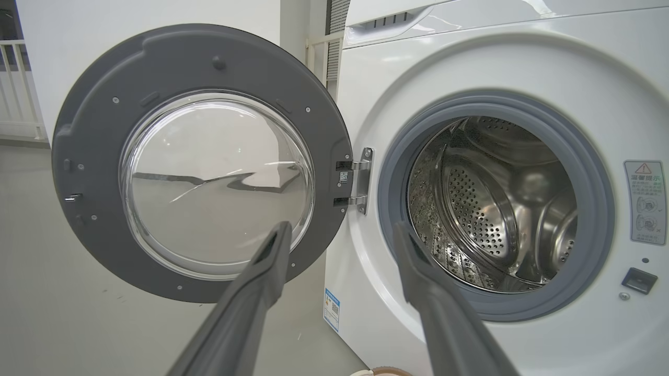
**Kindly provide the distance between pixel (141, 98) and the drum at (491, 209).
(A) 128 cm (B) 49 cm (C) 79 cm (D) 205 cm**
C

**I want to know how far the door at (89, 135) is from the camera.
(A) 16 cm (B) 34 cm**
B

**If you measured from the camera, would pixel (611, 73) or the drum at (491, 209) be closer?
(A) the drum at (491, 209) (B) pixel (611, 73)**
B

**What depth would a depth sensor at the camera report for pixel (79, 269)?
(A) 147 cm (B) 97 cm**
B

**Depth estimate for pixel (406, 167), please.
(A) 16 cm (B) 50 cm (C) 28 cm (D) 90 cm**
B

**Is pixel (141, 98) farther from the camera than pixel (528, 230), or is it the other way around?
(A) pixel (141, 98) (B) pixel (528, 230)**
B

